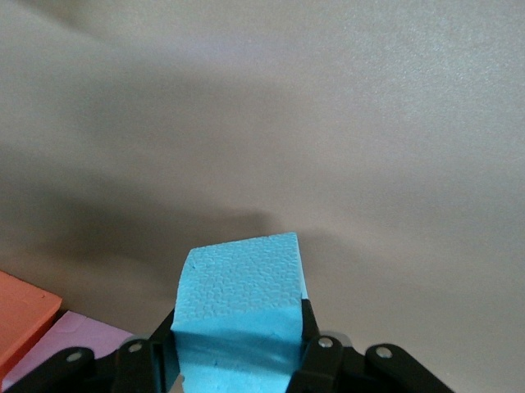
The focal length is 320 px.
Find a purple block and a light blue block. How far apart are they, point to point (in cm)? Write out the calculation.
Purple block: at (75, 329), depth ≈ 23.3 cm
Light blue block: at (238, 325), depth ≈ 11.7 cm
Gap in the image plane ≈ 13.9 cm
Depth gap = 23.3 - 11.7 = 11.6 cm
Distance = √(gap in the image plane² + depth gap²) = √(13.9² + 11.6²) = 18.1 cm
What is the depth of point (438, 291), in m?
0.214
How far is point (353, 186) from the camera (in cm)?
19.2
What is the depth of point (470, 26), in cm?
15.9
